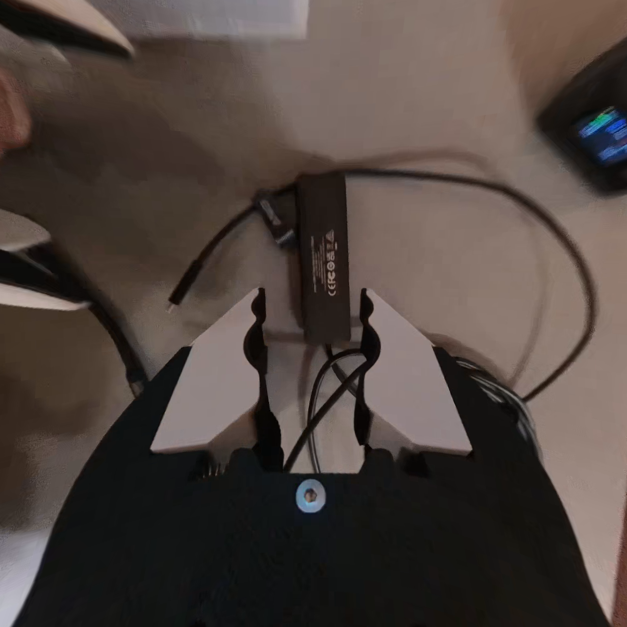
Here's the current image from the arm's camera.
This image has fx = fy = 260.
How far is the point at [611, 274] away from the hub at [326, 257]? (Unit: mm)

roughly 205 mm

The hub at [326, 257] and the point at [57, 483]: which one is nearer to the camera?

the hub at [326, 257]

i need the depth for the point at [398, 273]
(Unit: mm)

roughly 184 mm

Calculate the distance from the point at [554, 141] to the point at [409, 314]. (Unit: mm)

roughly 140 mm

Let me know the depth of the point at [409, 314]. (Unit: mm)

roughly 189 mm

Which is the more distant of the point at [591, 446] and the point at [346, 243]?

the point at [591, 446]

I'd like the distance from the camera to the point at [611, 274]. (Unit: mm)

roughly 187 mm

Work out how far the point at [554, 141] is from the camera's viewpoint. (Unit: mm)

roughly 167 mm

